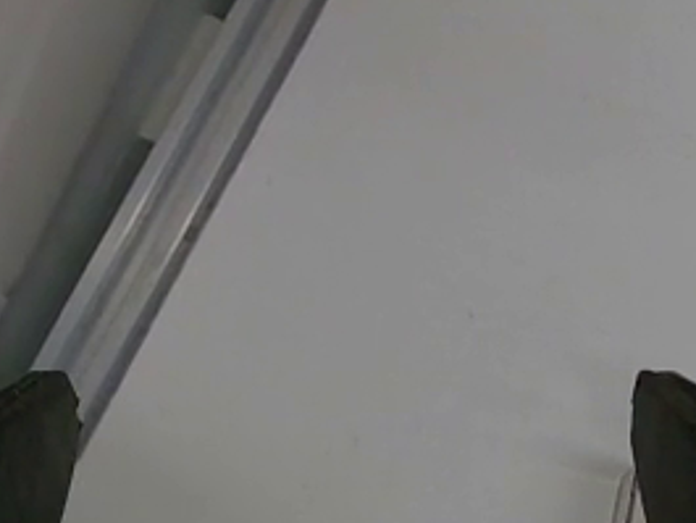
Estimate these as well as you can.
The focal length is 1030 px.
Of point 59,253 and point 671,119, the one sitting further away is point 59,253.
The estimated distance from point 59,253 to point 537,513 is 27.2cm.
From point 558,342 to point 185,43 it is 26.4cm.
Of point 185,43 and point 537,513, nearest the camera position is point 537,513.
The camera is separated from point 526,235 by 42.7cm.
